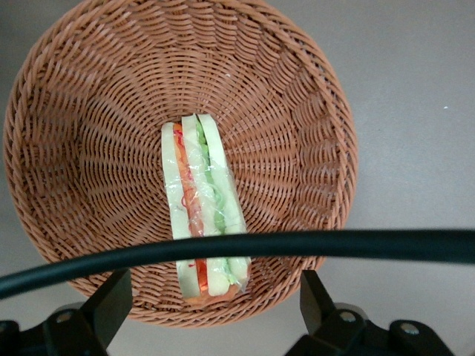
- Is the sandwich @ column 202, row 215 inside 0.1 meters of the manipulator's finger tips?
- yes
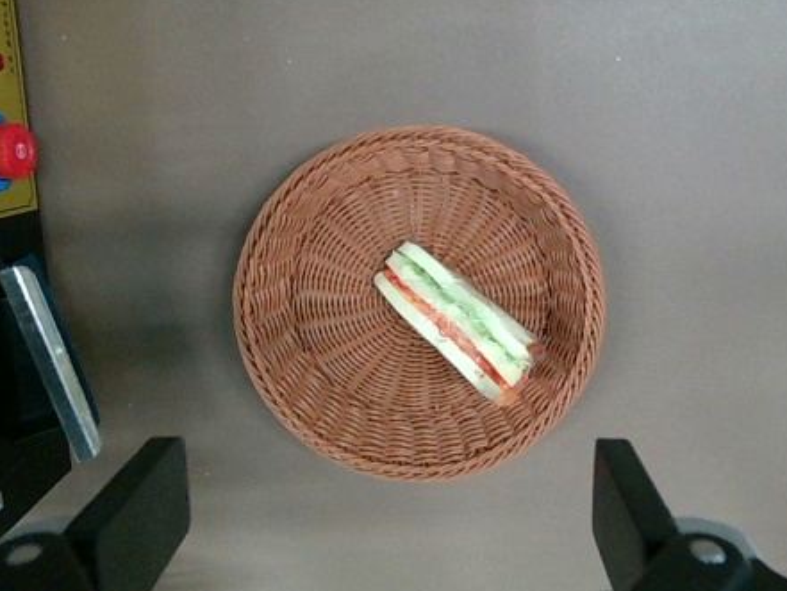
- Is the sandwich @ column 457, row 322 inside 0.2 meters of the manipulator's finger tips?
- no
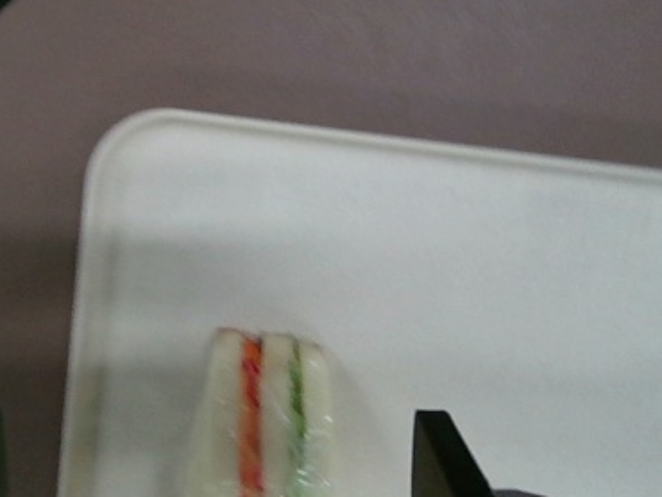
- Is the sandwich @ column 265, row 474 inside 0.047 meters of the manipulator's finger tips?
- no
